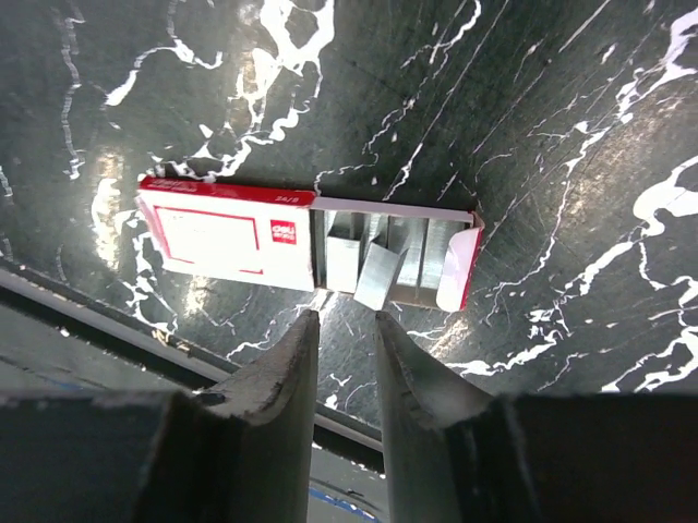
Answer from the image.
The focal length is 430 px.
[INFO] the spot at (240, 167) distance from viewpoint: 6.2 inches.
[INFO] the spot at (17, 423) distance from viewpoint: 1.3 inches.
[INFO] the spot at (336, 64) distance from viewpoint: 5.0 inches.
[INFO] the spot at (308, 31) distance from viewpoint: 4.8 inches.
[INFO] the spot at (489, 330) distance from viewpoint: 7.0 inches.
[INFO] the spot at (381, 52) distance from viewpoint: 4.8 inches.
